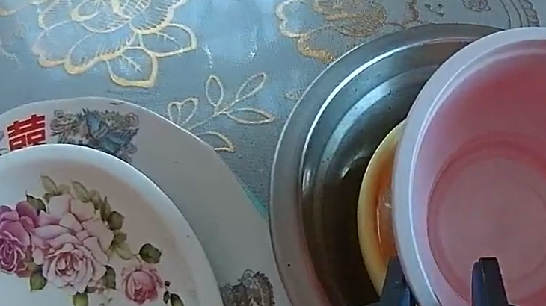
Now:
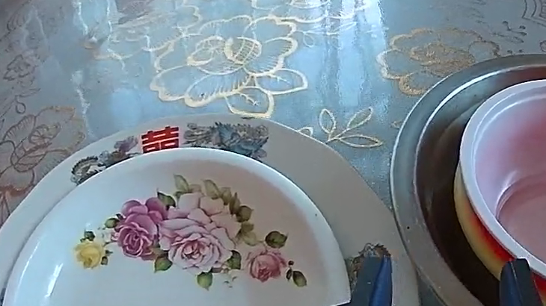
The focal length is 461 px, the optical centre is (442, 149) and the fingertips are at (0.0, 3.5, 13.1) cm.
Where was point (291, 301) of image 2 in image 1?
out of view
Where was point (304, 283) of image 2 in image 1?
out of view
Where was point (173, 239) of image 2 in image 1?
[46, 252]
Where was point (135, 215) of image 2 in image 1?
[7, 222]
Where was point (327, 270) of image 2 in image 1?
[198, 293]
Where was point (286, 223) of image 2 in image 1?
[158, 235]
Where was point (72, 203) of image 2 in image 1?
out of view
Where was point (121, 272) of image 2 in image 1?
out of view
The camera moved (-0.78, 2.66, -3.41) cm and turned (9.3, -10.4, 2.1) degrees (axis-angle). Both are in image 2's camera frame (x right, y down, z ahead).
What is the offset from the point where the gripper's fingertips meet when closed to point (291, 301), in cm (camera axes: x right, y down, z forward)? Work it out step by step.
In image 1: out of view, so can't triangulate
Estimated depth ≈ 16.6 cm
Right of the camera ≈ -5.9 cm
Down from the camera ≈ 5.9 cm
Offset = (right, down, depth) − fingertips = (-5.9, 5.9, 16.6) − (0.0, 3.5, 13.1) = (-5.9, 2.4, 3.5) cm
Is that point where the fingertips would close? no
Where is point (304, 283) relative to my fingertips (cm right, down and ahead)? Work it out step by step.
In image 1: out of view, so can't triangulate
Estimated depth ≈ 16.9 cm
Right of the camera ≈ -5.4 cm
Down from the camera ≈ 5.2 cm
Offset = (right, down, depth) − fingertips = (-5.4, 5.2, 16.9) − (0.0, 3.5, 13.1) = (-5.4, 1.7, 3.8) cm
Is that point where the fingertips would close? no
